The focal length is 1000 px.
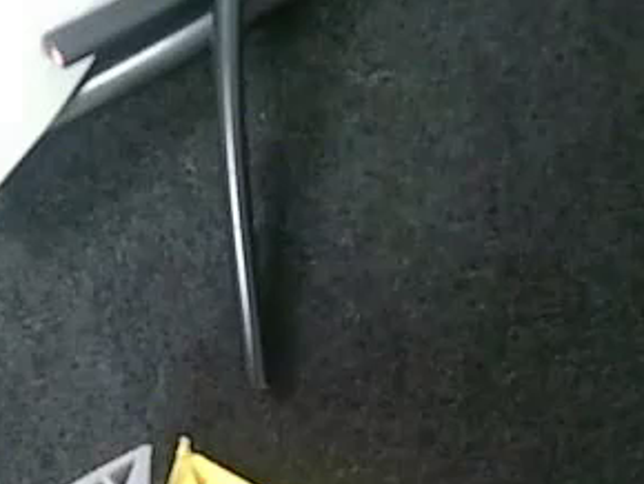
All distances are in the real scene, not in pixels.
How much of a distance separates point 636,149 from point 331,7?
0.04m

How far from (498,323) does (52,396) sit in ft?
0.19

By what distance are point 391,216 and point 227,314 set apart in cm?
2.4

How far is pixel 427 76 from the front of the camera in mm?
130

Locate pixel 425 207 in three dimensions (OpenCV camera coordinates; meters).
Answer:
(0.013, -0.004, 0.127)

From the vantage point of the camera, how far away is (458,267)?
12.6cm

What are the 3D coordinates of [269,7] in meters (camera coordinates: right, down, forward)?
(-0.007, -0.030, 0.132)

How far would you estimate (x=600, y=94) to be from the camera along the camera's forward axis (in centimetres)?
12.7

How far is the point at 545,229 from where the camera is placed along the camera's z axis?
0.411 ft

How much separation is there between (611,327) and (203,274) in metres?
0.05

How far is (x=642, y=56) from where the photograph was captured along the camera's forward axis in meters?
0.13

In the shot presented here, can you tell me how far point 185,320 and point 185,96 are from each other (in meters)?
0.03

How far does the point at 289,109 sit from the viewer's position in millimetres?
131

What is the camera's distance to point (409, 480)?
12.3cm

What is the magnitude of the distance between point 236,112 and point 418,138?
0.076 ft

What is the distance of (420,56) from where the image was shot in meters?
0.13

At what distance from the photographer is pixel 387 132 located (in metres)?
0.13

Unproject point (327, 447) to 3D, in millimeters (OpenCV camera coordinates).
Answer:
(1, 26, 125)
